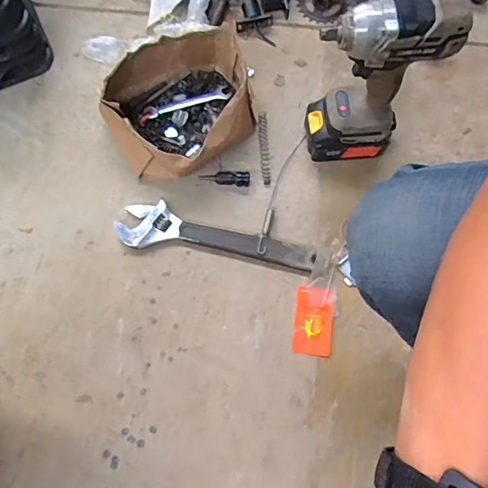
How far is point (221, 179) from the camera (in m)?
0.635
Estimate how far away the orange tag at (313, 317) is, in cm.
59.5
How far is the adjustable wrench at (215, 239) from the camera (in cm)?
61.6
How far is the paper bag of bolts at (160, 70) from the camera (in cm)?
63.5
